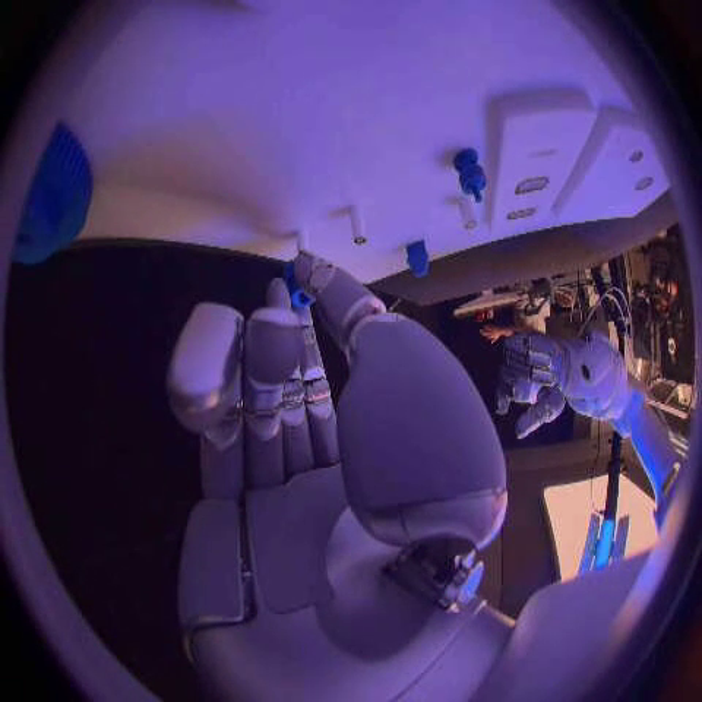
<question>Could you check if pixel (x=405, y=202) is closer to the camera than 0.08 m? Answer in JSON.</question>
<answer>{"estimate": false}</answer>
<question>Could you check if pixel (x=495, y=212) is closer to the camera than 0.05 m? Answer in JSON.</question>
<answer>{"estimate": false}</answer>
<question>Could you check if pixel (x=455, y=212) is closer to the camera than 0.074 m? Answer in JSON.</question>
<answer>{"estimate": false}</answer>
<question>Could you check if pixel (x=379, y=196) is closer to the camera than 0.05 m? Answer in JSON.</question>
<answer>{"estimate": false}</answer>
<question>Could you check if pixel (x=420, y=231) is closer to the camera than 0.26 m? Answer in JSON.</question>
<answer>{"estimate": true}</answer>
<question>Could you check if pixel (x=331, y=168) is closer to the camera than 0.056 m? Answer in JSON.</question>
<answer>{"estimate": false}</answer>
